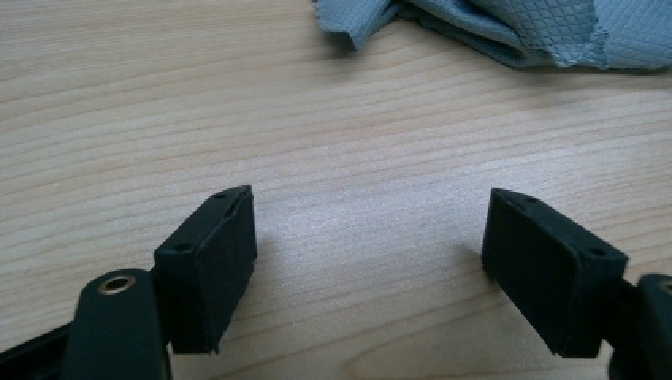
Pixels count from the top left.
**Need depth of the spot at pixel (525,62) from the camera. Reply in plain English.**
From where the picture was taken, the spot at pixel (525,62) is about 14.0 cm away.

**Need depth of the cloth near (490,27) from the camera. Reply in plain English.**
From where the picture was taken, the cloth near (490,27) is about 13.5 cm away.

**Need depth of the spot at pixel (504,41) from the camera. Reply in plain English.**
From where the picture was taken, the spot at pixel (504,41) is about 13.6 cm away.

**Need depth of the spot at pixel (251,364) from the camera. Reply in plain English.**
From where the picture was taken, the spot at pixel (251,364) is about 9.0 cm away.

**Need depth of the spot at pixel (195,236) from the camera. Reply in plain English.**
From where the picture was taken, the spot at pixel (195,236) is about 6.6 cm away.

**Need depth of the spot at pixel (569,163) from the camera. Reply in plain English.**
From where the picture was taken, the spot at pixel (569,163) is about 12.1 cm away.

